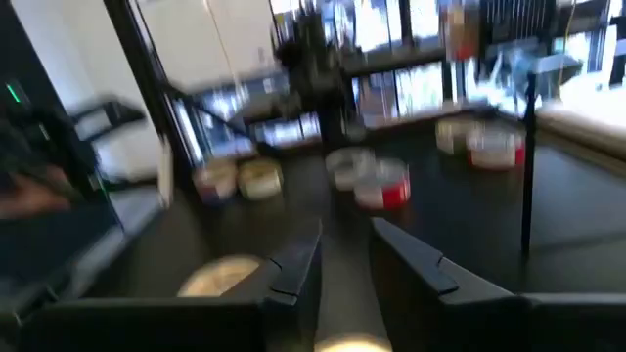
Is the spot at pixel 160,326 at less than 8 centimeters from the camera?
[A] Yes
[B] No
[A] Yes
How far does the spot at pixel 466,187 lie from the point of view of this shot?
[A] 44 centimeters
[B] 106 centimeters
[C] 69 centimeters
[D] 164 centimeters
[A] 44 centimeters
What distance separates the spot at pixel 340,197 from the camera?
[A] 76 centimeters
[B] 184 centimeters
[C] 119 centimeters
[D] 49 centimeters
[D] 49 centimeters
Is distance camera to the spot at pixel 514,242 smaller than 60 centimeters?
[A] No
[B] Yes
[B] Yes
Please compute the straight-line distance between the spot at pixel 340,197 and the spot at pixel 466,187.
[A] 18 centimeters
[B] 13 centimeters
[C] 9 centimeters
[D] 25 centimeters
[A] 18 centimeters
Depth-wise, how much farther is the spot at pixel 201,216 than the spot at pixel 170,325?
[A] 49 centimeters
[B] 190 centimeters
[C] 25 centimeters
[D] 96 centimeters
[A] 49 centimeters
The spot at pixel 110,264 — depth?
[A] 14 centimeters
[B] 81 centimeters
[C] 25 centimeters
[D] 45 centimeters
[D] 45 centimeters
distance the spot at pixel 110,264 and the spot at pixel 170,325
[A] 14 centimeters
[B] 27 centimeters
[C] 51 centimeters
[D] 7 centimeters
[C] 51 centimeters
